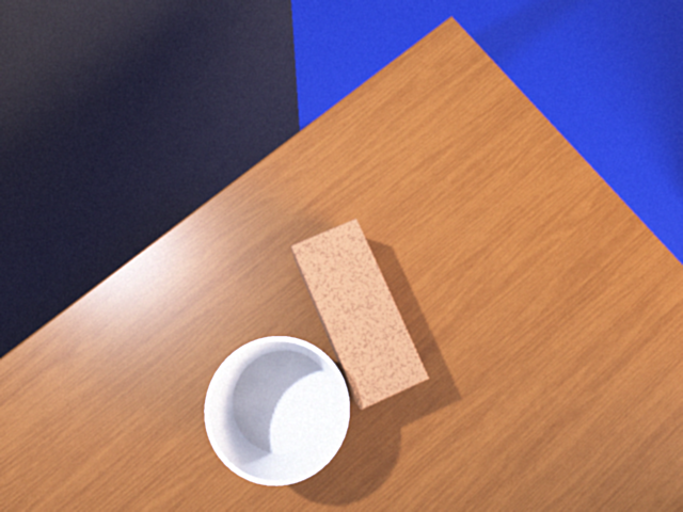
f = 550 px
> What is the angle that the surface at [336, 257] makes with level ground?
0 degrees
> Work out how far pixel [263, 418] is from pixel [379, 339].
138 millimeters
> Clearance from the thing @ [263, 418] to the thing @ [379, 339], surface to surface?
5 millimeters
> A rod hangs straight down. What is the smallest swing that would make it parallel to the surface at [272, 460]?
7 degrees
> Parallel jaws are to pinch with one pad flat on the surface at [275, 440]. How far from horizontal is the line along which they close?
90 degrees
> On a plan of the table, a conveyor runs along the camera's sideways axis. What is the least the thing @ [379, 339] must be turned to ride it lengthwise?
66 degrees
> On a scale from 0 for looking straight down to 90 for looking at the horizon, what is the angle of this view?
11 degrees
